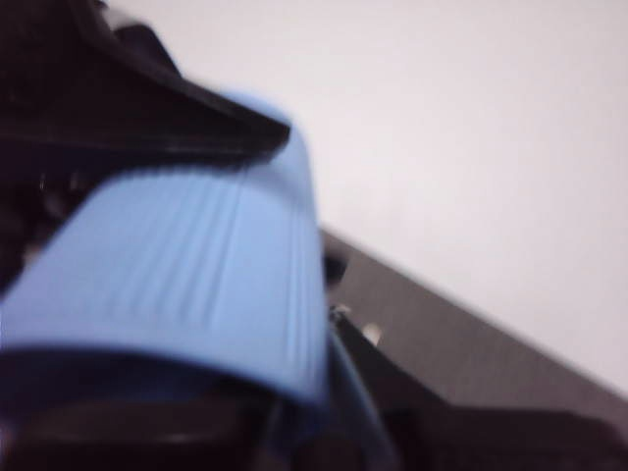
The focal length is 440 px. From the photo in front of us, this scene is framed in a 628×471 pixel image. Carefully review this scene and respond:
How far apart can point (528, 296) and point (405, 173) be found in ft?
0.88

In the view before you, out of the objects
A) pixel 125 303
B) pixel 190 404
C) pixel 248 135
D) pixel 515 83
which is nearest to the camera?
pixel 190 404

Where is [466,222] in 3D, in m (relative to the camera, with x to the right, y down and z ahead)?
(0.230, -0.019, 0.703)

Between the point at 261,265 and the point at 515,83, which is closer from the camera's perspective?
the point at 261,265

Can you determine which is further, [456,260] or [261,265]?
[456,260]

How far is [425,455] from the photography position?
77 mm

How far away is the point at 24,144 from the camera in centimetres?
11.1

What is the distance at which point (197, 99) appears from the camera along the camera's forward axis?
128 mm

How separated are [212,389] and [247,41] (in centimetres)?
79.8

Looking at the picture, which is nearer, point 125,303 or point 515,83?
point 125,303

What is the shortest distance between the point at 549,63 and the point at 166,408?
71.1 cm

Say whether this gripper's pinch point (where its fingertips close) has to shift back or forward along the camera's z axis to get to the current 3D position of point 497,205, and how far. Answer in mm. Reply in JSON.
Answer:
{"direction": "forward", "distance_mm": 547}

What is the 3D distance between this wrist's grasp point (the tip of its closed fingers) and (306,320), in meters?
0.02

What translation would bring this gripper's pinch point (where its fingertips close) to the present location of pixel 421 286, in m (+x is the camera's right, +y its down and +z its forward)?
(0.159, 0.057, 0.574)

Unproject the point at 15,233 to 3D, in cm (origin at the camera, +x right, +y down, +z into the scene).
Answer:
(-10.0, 0.0, 14.4)

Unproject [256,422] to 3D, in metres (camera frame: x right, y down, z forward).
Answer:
(-0.011, 0.033, 0.078)

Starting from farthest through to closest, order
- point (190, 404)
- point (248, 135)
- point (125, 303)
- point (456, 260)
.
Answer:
point (456, 260) → point (248, 135) → point (125, 303) → point (190, 404)

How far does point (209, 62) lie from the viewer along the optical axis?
805mm

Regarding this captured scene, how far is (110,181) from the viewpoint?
12.4 centimetres

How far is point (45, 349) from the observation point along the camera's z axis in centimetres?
9.4

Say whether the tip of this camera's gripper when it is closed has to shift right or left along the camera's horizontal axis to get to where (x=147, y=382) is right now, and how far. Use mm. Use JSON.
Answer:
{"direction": "left", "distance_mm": 42}

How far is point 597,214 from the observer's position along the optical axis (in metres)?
0.63

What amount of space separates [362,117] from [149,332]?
701 mm

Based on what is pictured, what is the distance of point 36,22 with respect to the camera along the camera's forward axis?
0.11 meters

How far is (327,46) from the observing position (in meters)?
0.75

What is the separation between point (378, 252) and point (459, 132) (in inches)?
9.26
